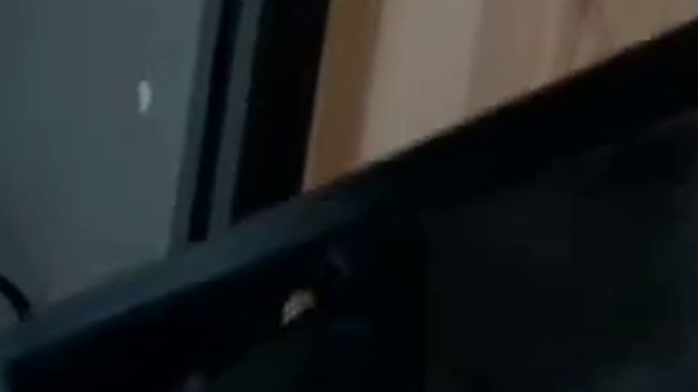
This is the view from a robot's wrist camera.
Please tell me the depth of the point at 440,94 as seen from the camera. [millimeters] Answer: 167 mm from the camera.
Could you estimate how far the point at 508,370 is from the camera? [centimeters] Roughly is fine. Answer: The point at 508,370 sits about 14 cm away.
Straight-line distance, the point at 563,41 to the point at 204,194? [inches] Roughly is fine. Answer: I get 3 in.
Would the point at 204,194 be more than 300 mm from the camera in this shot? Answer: No.
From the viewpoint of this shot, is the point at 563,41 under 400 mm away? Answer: Yes.
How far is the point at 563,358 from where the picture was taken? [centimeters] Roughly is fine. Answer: It's 14 cm away.
